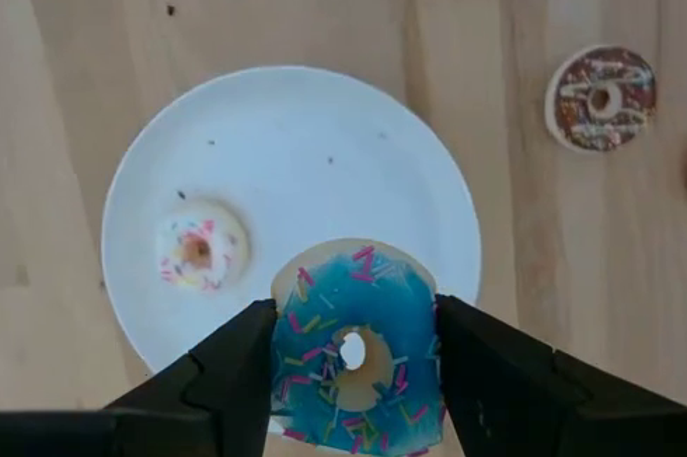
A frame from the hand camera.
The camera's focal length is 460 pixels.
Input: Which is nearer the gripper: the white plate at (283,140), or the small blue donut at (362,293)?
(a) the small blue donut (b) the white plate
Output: a
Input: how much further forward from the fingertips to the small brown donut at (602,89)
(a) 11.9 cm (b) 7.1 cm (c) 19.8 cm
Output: a
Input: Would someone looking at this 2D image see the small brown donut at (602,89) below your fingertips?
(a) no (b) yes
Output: a
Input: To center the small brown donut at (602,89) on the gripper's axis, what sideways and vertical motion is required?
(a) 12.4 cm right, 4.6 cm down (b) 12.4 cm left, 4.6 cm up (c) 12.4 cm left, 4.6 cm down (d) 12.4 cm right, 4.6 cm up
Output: d
